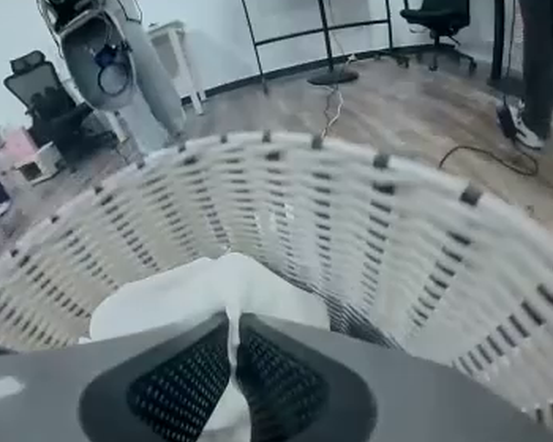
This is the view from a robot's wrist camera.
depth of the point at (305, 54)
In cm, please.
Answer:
204.7 centimeters.
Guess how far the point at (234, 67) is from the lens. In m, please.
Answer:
2.004 meters.
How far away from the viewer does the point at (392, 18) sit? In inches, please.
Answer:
72.3 inches.
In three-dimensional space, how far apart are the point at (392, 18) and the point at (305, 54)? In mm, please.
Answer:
997 millimeters.
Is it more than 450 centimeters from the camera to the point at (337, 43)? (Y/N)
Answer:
N.
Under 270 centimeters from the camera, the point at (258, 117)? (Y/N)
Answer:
Y.
